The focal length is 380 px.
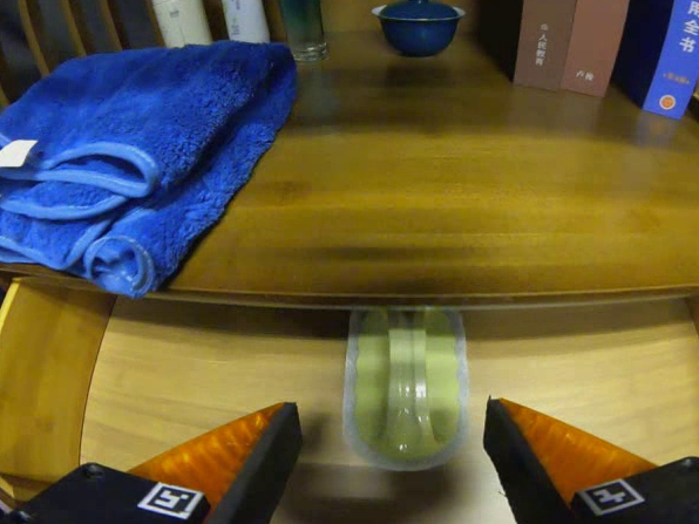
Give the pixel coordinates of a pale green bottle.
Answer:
[406, 390]

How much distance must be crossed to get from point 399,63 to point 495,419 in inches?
11.38

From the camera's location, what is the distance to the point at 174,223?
0.147 meters

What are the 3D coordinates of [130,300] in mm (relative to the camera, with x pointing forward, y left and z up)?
(288, 187, -38)

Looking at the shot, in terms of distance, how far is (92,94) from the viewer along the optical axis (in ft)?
0.548

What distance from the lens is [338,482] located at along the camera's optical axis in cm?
19.3

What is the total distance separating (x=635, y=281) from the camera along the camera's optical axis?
0.402 feet

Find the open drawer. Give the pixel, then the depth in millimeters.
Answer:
(199, 378), 243 millimeters

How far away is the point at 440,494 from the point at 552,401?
0.315 feet

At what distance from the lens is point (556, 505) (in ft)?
0.207

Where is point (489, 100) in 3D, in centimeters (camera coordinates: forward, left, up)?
(22.0, -9.0, 12.3)

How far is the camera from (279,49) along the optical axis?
0.193m

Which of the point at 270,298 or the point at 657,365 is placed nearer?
the point at 270,298

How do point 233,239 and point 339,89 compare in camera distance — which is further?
point 339,89

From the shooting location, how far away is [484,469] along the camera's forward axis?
0.184 metres

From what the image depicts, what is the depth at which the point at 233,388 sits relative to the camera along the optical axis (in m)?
0.236

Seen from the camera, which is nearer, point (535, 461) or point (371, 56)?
point (535, 461)

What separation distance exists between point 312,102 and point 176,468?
0.245 metres

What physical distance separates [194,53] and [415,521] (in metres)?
0.333
